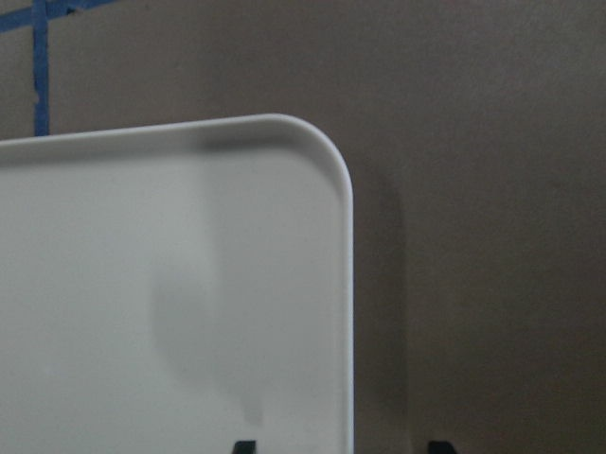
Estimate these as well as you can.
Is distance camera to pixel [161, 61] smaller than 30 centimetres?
yes
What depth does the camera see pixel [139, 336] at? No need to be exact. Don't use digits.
twenty centimetres
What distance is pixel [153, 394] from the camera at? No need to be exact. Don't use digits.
twenty centimetres
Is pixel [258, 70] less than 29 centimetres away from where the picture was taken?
yes
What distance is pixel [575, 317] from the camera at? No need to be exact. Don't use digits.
fifteen centimetres
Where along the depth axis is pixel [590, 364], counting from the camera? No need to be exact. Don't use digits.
fifteen centimetres
